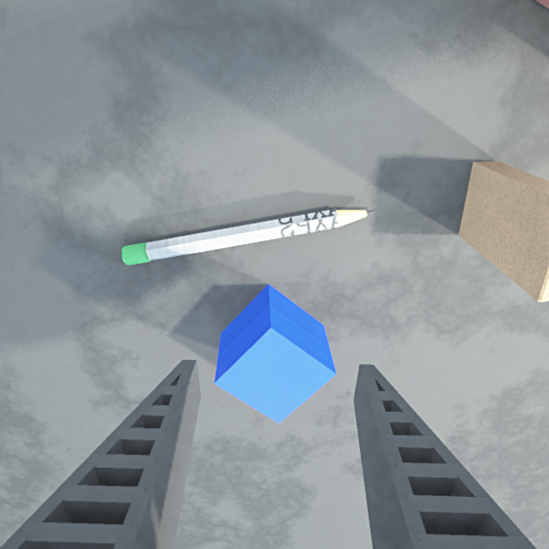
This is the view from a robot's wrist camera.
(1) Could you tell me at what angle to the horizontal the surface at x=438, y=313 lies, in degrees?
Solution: 0
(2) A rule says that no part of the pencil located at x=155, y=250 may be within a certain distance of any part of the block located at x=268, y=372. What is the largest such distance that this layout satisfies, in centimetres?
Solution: 2.7
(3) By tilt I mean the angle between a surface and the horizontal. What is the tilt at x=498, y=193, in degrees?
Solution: 90
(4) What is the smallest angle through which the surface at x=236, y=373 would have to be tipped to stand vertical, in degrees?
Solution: 90
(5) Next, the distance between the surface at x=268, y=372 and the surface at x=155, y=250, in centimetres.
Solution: 8.0
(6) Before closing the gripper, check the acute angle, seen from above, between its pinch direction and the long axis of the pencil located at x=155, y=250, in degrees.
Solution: 11
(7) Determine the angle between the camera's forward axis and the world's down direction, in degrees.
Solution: 27
